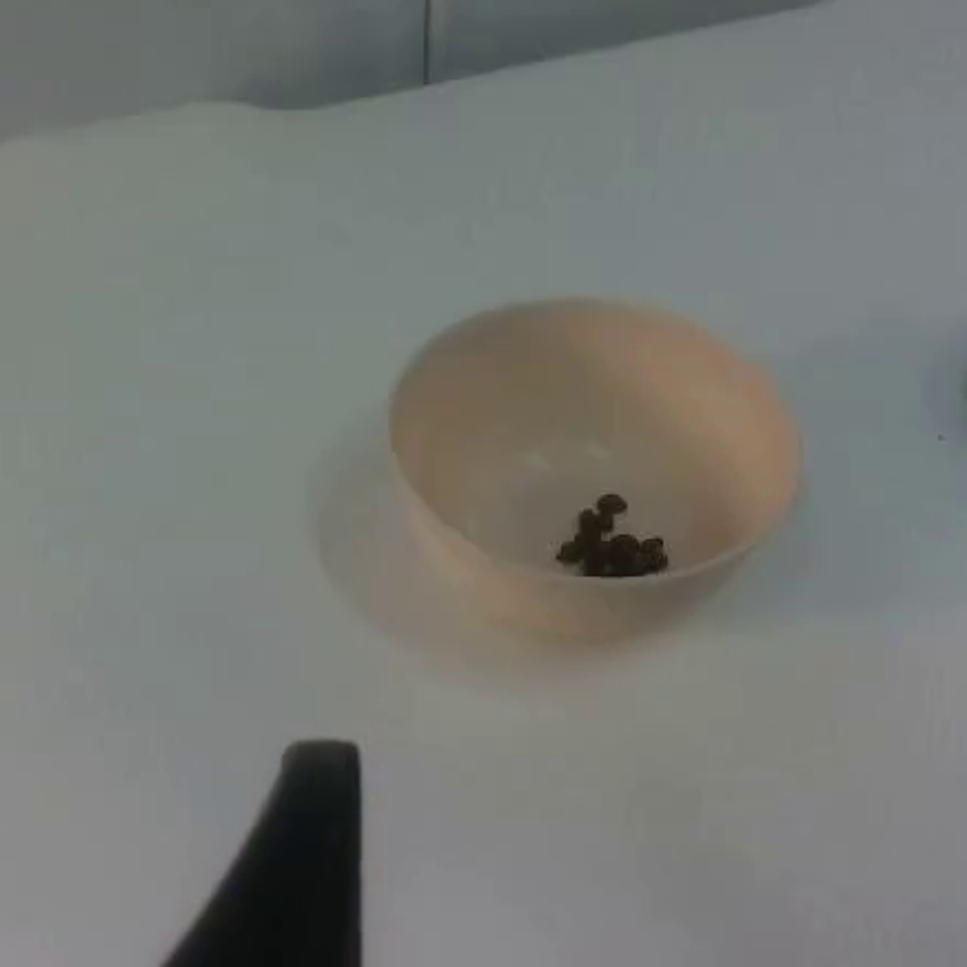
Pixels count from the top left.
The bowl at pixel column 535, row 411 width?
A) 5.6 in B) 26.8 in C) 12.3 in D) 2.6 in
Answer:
A
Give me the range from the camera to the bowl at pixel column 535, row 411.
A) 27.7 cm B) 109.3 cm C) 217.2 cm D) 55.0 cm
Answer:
D
